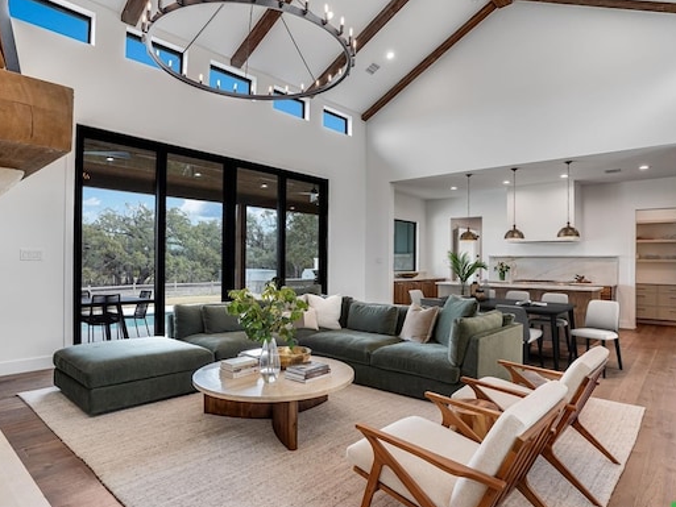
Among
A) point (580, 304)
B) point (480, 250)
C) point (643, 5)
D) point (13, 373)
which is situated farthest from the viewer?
point (480, 250)

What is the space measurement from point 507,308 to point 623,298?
4.48 meters

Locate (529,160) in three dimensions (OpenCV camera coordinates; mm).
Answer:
(3019, -1471, 6584)

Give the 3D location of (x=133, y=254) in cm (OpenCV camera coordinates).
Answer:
(-259, 2, 553)

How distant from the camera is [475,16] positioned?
698cm

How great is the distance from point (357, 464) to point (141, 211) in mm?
4720

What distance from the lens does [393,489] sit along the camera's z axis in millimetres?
1858

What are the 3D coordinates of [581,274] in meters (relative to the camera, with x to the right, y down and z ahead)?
(4.94, 0.43, 8.38)

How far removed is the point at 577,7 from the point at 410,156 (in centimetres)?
339

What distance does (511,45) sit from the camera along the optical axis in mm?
6835

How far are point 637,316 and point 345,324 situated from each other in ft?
22.1

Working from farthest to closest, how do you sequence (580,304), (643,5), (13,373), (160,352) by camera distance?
(580,304), (643,5), (13,373), (160,352)

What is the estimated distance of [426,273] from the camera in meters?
11.3

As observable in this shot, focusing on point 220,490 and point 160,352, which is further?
point 160,352

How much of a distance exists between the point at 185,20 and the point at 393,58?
3460mm

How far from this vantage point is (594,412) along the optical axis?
11.3 feet

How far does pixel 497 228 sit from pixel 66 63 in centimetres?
845

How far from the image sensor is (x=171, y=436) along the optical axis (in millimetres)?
3037

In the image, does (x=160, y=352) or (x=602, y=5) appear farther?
(x=602, y=5)

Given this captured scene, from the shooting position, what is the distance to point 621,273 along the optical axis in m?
8.01

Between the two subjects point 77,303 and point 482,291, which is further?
point 482,291

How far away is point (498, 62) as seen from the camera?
22.9 feet

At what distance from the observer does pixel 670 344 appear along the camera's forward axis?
20.4 feet
